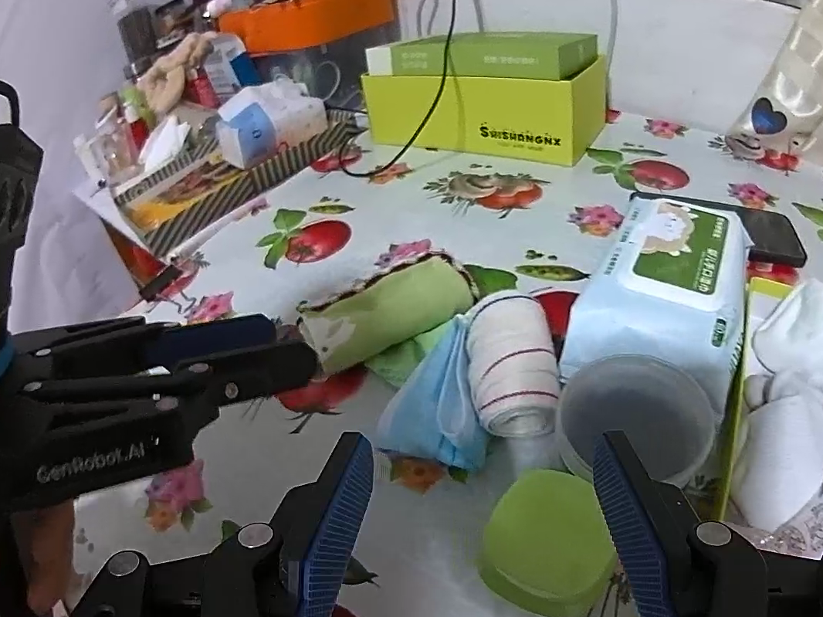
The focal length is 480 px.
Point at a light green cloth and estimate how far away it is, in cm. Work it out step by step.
Location: (401, 303)
Edges: (374, 276), (401, 342)
Apparent size = √((401 - 374)² + (342 - 276)²) = 71 px
Physical size ≈ 4.7 cm
Depth = focal length × physical size / apparent size = 480 × 4.7 / 71 = 31.8 cm
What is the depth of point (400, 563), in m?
0.21
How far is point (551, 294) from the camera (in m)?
0.34
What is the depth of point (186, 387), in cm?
12.4
